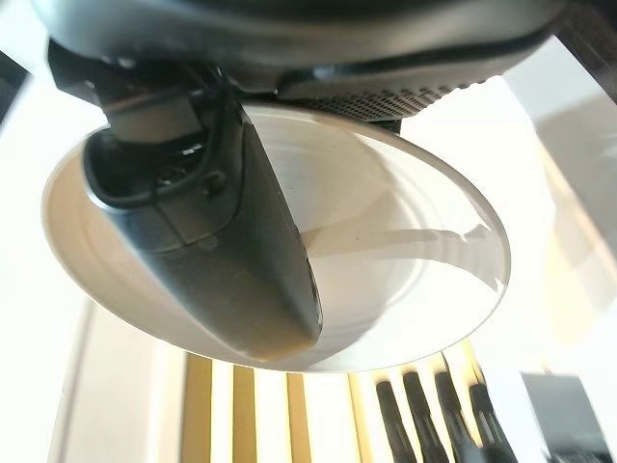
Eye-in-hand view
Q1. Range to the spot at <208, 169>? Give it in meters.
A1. 0.050 m

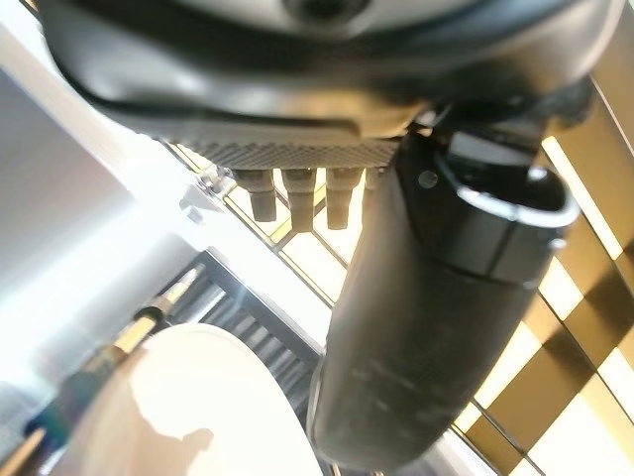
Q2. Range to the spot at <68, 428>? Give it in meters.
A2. 0.074 m

